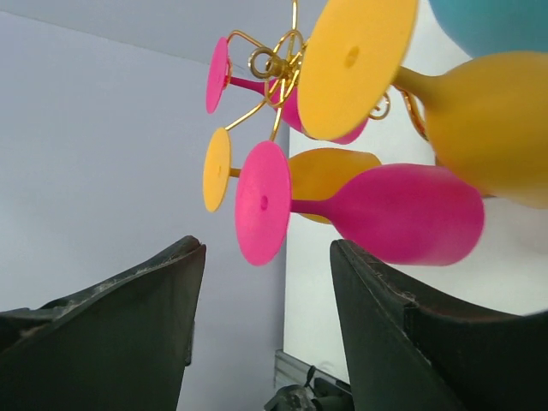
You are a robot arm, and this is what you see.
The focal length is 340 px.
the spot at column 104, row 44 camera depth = 78.1 cm.
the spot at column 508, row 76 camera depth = 15.7 cm.
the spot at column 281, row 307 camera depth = 90.0 cm.
